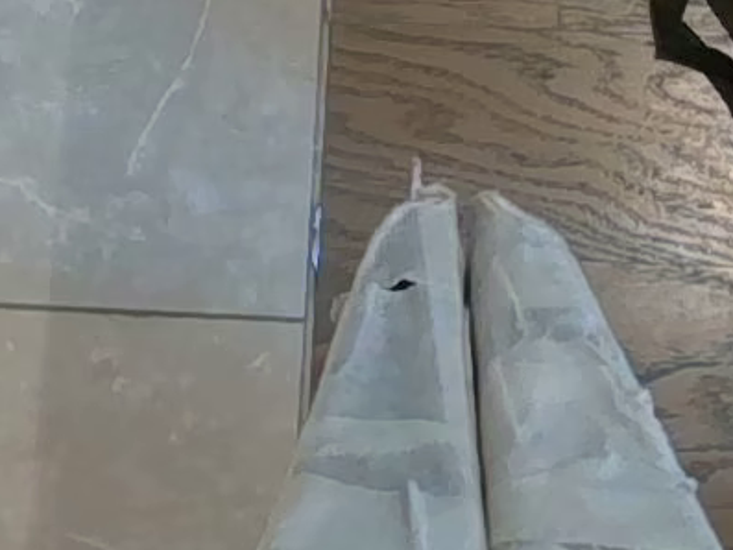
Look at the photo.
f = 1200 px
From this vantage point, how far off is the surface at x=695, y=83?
25.0 in
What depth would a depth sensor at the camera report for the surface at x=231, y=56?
25.0 in
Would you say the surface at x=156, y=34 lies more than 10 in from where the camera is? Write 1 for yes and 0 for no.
1
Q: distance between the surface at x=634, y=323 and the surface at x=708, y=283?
1.7 in
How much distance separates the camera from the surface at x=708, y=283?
24.4 in
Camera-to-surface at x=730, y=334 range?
24.2 in
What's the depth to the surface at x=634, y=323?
24.3 in
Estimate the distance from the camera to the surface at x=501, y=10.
25.2 in
